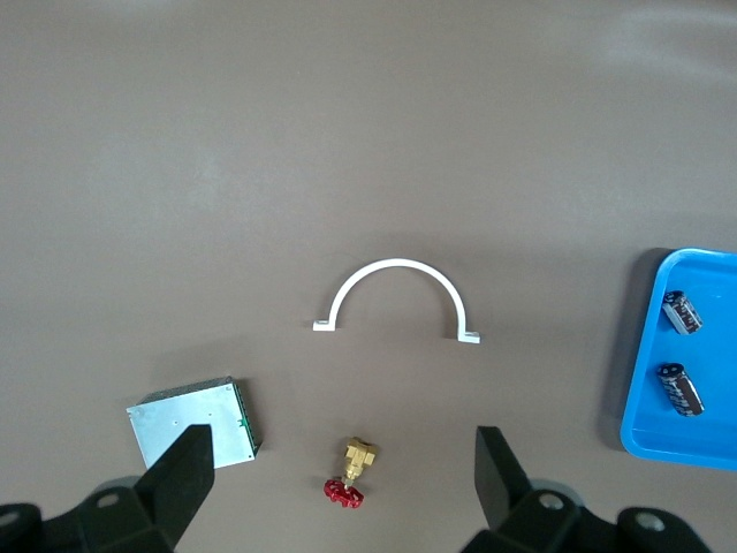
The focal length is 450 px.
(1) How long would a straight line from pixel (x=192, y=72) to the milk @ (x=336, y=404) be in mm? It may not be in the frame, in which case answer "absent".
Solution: absent
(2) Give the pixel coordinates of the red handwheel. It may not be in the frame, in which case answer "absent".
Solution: (x=344, y=494)
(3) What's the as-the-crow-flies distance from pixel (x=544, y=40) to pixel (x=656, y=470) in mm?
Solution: 559 millimetres
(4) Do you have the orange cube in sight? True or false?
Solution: false
